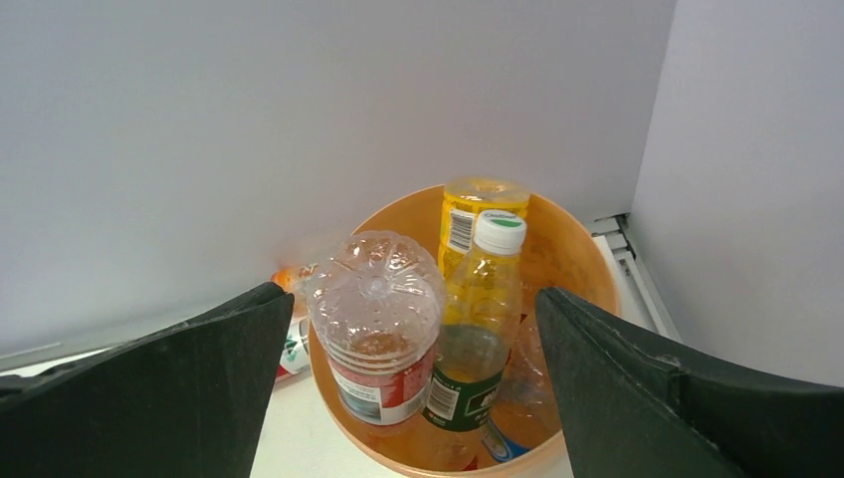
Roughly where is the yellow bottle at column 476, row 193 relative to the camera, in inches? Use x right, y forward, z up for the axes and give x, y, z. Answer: (1.7, 12.6, 1.3)
